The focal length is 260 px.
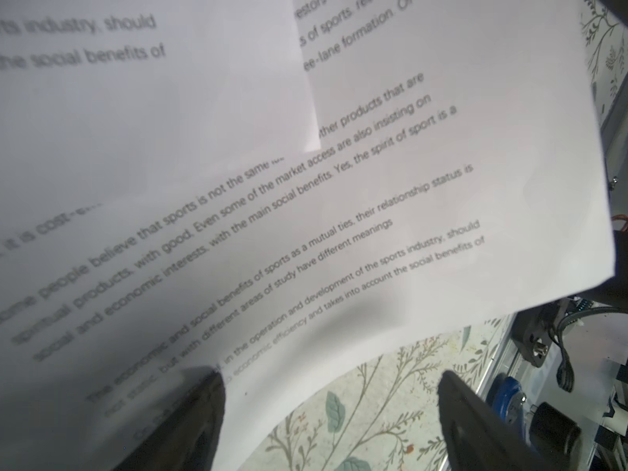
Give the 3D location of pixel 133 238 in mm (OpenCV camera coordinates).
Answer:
(-51, 1, 78)

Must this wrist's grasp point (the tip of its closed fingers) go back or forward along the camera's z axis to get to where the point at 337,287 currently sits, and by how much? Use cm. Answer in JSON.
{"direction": "forward", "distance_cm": 2.1}

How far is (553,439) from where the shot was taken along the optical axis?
17.8 cm

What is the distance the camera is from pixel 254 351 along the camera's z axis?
0.339ft

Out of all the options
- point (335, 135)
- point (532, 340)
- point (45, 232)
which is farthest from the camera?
point (532, 340)

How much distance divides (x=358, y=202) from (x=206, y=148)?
0.055 meters

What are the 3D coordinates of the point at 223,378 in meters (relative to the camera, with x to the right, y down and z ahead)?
(-0.033, 0.049, 0.099)

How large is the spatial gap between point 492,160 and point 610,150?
345 millimetres

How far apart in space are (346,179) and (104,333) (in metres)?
0.087

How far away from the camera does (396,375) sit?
149 millimetres

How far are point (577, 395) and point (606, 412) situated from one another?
245 mm

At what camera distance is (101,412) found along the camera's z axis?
8.3 cm

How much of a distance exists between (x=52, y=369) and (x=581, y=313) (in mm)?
360

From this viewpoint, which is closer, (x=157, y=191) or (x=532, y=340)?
(x=157, y=191)

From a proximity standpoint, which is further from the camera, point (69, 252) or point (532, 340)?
point (532, 340)

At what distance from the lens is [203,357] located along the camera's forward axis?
95 millimetres

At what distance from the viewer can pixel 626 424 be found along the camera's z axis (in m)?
0.488

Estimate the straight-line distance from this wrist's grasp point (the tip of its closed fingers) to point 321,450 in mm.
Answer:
59

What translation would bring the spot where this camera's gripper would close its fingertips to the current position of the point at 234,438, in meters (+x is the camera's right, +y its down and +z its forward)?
(-0.036, 0.023, 0.012)

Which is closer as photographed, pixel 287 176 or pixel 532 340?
pixel 287 176

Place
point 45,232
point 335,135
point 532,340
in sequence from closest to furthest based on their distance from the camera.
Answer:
point 45,232, point 335,135, point 532,340

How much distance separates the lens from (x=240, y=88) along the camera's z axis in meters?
0.078

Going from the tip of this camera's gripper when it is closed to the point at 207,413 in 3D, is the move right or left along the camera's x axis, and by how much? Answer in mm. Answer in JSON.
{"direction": "left", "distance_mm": 38}

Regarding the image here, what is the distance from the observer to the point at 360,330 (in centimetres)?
12.9

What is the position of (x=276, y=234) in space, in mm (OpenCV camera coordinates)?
(-13, 0, 96)

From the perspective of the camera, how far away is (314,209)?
98 millimetres

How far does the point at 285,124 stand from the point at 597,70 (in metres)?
0.323
